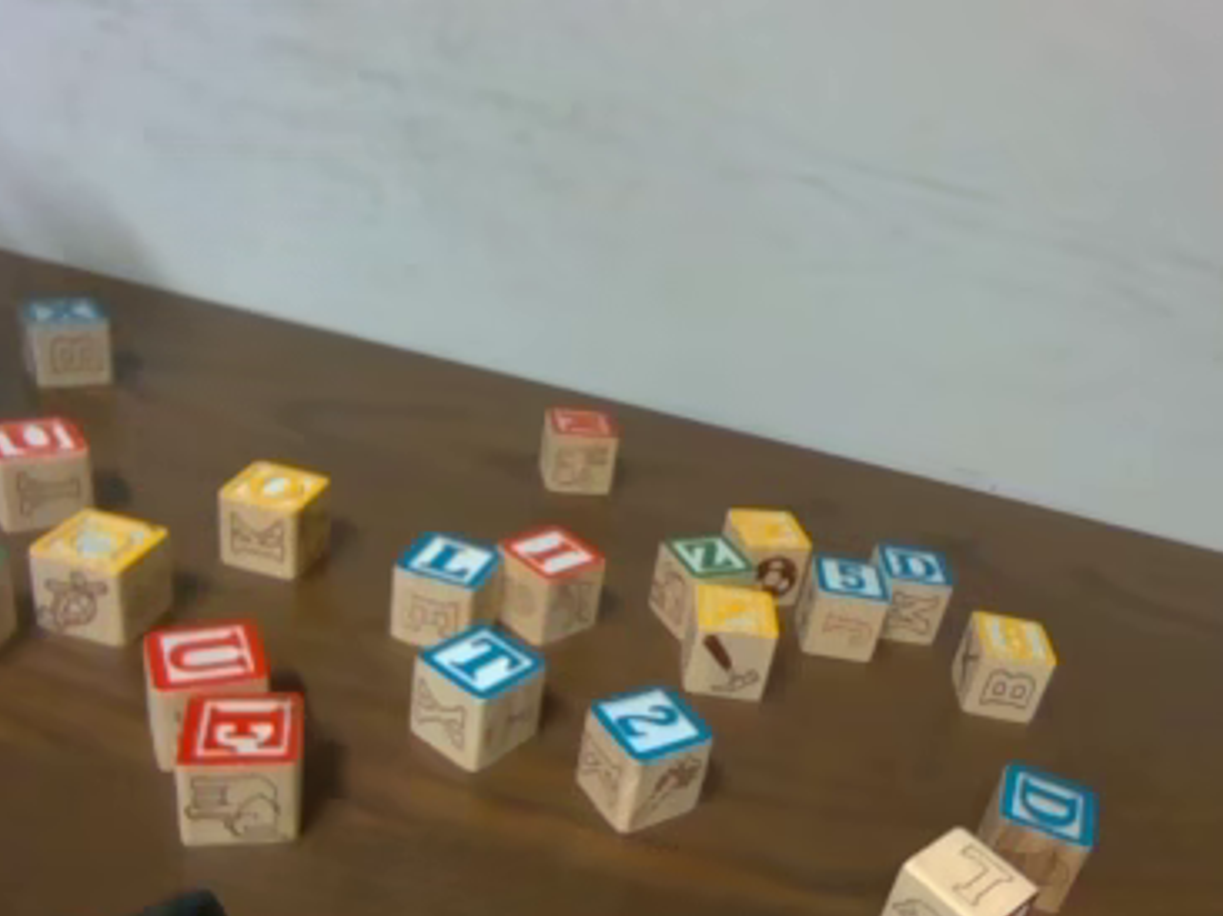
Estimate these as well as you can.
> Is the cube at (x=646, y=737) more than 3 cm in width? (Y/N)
Y
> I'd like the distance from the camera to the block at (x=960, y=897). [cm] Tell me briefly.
30.7 cm from the camera.
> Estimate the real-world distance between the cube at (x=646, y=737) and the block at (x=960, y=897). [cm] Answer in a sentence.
I'd say 10.4 cm.
